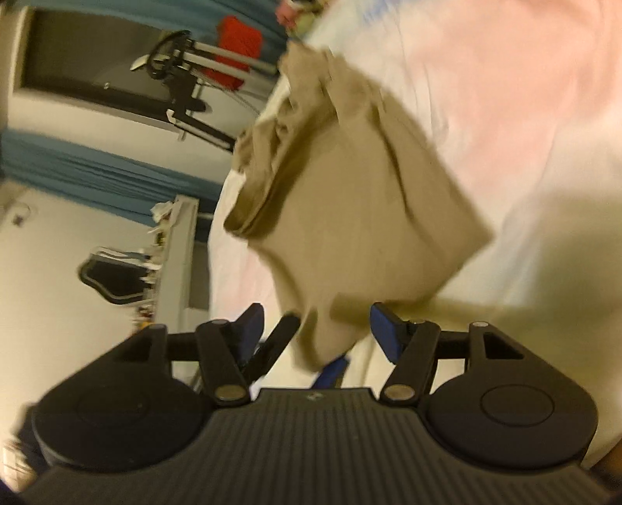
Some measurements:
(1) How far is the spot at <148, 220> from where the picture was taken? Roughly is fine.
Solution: 2001 mm.
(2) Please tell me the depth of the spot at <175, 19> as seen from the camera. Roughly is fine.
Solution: 1020 mm.
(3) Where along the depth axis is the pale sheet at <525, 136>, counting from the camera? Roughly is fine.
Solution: 122 mm.
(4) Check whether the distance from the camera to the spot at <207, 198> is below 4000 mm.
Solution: Yep.
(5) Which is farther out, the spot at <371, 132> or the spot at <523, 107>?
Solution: The spot at <371, 132>.
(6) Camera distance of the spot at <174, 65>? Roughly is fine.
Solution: 867 mm.
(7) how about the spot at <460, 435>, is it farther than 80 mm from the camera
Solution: Nope.
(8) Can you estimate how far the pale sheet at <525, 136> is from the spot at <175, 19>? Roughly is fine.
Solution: 1651 mm.
